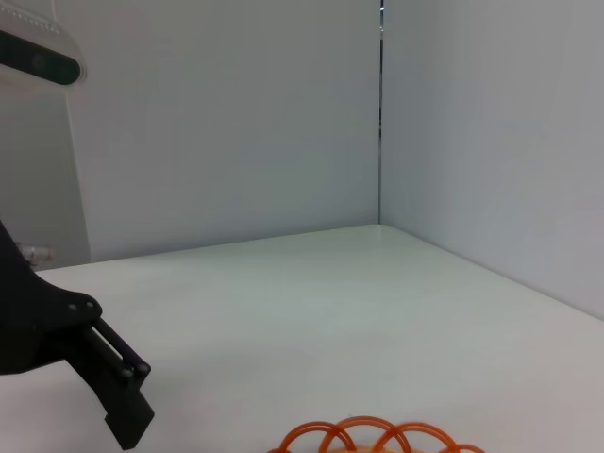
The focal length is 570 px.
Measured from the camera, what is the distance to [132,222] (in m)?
0.750

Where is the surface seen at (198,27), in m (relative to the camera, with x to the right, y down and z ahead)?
(-0.136, -0.248, 0.715)

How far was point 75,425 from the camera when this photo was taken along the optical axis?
40.0cm

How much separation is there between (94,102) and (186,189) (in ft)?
0.504

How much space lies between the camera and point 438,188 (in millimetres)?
737

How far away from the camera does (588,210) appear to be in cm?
52.6

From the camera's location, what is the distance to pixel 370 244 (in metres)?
0.788

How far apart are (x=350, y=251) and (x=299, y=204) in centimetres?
12.2

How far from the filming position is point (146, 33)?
0.693 m

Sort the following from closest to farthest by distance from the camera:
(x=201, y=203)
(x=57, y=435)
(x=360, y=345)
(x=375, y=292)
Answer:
(x=57, y=435) → (x=360, y=345) → (x=375, y=292) → (x=201, y=203)

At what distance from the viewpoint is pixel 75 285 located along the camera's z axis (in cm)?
66.7

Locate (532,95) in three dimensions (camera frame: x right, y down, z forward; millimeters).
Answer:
(223, -131, 573)

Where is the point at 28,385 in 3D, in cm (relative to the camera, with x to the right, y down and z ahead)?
(-22.0, 12.4, 45.4)

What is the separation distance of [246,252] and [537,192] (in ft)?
1.225

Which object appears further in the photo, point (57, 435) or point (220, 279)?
point (220, 279)

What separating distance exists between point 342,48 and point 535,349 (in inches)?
19.35

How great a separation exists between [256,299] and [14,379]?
0.236 metres

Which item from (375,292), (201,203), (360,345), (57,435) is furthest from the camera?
(201,203)

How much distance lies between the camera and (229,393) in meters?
0.433

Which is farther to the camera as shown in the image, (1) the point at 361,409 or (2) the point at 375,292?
(2) the point at 375,292

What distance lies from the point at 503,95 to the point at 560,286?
207mm

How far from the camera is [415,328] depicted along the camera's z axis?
1.741 feet
